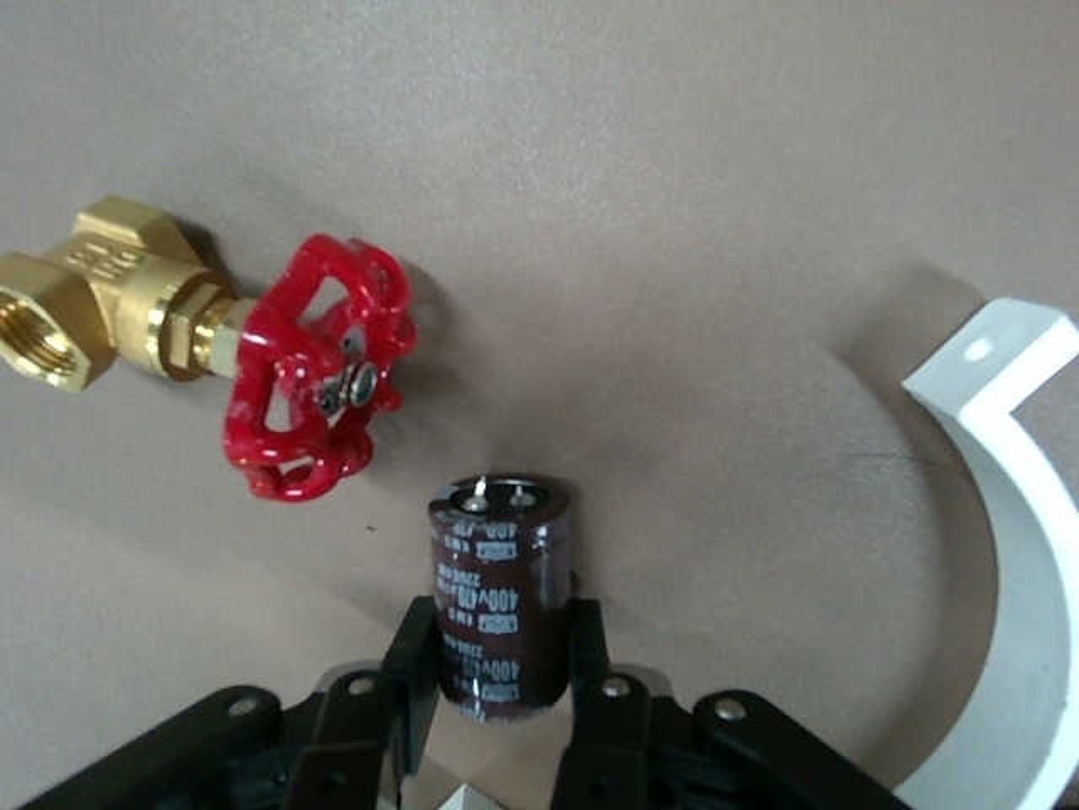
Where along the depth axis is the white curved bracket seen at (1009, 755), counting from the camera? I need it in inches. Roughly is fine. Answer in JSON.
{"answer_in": 6}
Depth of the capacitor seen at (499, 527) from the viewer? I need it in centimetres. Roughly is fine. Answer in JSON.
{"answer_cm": 13}
